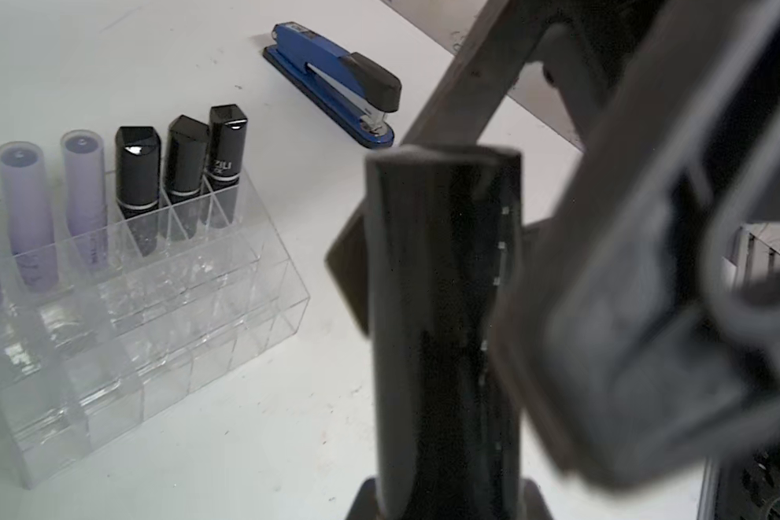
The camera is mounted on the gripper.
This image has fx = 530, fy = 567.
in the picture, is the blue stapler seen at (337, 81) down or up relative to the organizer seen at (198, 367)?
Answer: Up
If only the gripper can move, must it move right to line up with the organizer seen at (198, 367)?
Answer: No
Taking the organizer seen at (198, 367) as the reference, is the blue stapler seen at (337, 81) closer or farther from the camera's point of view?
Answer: Farther
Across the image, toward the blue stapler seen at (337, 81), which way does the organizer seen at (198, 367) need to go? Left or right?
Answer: Right
